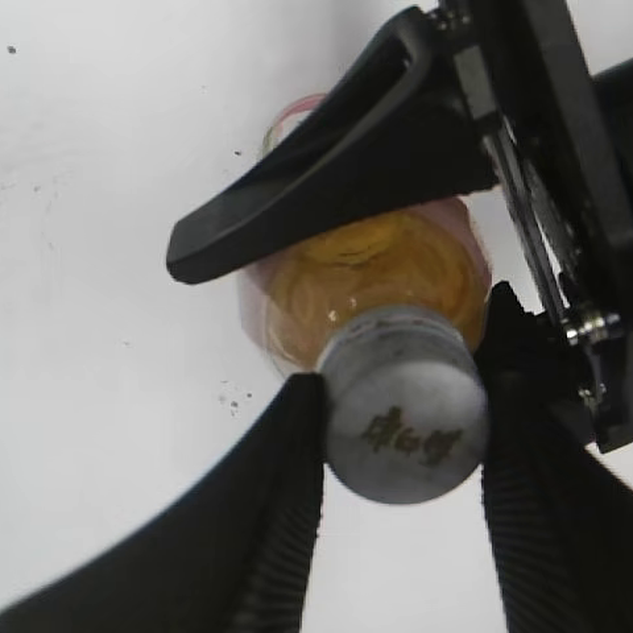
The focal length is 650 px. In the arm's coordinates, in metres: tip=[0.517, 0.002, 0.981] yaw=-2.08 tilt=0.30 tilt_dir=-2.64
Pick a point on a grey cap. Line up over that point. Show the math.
Grey cap: pixel (404, 422)
Where the gripper would land: (407, 428)
Offset right in the image ≈ -0.003 m
Offset up in the image ≈ 0.011 m
Image right, in the arm's axes = (cos(yaw), sin(yaw)) = (cos(-2.08), sin(-2.08)) = (-0.487, -0.873)
Image up, in the arm's axes = (-sin(yaw), cos(yaw)) = (0.873, -0.487)
Move = offset right × image right + offset up × image up = -0.003 × (-0.487, -0.873) + 0.011 × (0.873, -0.487) = (0.011, -0.003) m
Target = tip + move = (0.517, 0.002) + (0.011, -0.003) = (0.528, -0.001) m
Length of the move = √(0.011² + (-0.003)²) = 0.011 m
Lined up before moving (within 0.02 m)? 0.011 < 0.02, so yes
